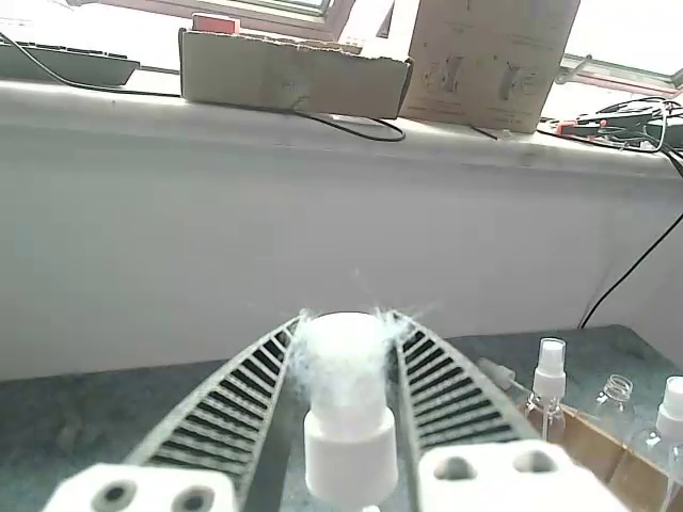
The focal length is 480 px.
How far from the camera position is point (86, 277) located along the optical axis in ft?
1.458

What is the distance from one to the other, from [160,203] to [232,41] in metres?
0.156

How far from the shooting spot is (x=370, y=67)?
0.436 m

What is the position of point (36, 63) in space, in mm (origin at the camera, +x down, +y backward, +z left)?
(-143, -361, 229)

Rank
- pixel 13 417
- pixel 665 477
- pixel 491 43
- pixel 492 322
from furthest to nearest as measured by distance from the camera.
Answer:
1. pixel 492 322
2. pixel 491 43
3. pixel 13 417
4. pixel 665 477

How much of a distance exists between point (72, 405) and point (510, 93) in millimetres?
555

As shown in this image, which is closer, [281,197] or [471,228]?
[281,197]

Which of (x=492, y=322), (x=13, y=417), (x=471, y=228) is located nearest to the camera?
(x=13, y=417)

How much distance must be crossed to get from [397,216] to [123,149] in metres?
0.280

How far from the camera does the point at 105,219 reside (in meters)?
0.431

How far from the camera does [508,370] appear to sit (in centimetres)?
60.7

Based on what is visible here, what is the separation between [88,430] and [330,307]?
26.1 centimetres

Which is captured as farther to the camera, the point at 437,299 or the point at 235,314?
the point at 437,299

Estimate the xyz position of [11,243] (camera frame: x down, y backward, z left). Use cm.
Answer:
(-0.9, -41.2, 28.2)

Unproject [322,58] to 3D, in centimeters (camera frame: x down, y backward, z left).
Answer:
(-17.1, -42.1, 1.6)

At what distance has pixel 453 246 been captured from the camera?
57.4 cm

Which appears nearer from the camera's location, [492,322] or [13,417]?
[13,417]

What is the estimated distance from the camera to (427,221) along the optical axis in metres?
0.549

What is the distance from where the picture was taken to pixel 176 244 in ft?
1.517

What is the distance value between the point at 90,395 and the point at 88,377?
1.15 inches

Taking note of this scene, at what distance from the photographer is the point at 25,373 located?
1.496 feet

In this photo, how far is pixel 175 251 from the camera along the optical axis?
46.4 centimetres

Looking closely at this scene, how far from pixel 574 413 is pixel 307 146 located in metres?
0.359
